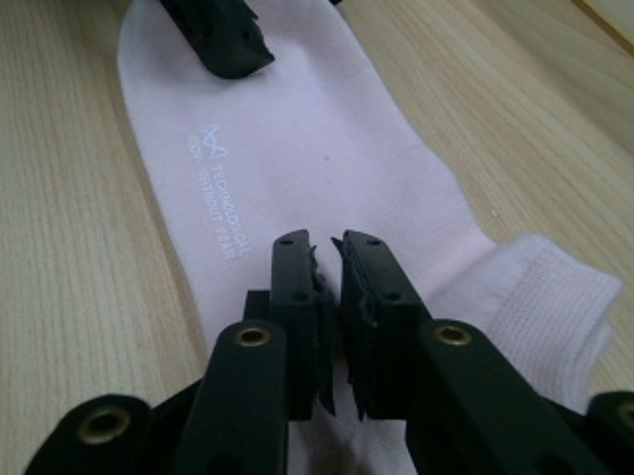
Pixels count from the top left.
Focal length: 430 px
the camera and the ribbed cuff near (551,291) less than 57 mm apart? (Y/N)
N
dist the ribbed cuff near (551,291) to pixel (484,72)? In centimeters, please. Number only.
10.1
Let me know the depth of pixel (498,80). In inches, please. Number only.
6.6
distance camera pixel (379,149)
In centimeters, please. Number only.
13.4
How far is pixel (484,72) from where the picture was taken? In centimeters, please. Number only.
16.9
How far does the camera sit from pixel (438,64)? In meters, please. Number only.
0.169
